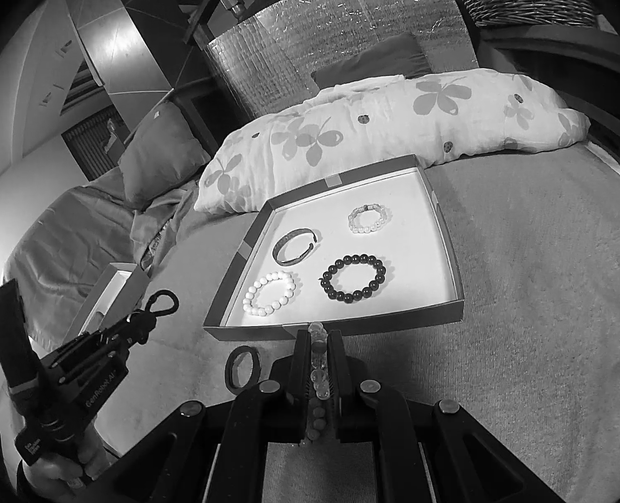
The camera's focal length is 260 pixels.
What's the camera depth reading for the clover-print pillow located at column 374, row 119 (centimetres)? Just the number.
36.7
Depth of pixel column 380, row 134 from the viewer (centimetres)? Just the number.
36.3
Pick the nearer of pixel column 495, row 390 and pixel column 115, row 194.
pixel column 495, row 390
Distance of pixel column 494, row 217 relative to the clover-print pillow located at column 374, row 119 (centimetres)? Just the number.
24.6
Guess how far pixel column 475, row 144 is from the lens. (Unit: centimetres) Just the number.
30.3
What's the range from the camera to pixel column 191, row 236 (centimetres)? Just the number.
62.8
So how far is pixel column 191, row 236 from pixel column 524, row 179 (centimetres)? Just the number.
71.9
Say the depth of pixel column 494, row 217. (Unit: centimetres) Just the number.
23.0
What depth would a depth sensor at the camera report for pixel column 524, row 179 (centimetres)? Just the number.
24.7
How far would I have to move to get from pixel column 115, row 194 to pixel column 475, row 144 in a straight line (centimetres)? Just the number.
116.4
